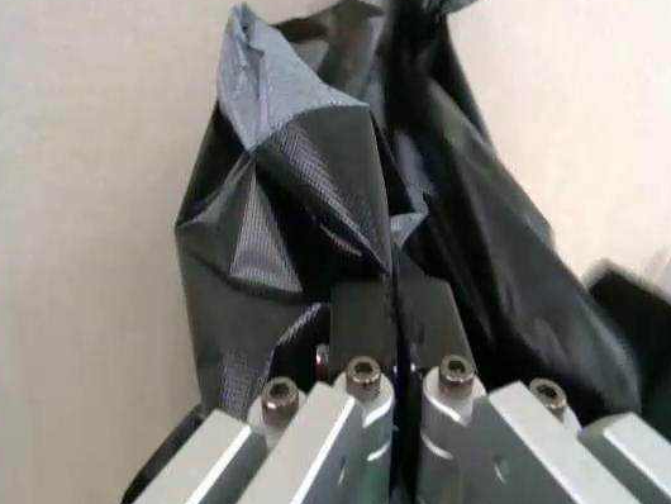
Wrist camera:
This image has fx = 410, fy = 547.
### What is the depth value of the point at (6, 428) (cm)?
That's 30.3 cm.

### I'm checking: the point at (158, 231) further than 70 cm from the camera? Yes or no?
No.

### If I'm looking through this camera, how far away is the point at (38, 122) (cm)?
Looks like 24.0 cm.

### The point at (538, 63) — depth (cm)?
Maybe 36.8 cm.

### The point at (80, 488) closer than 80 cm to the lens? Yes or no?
Yes.

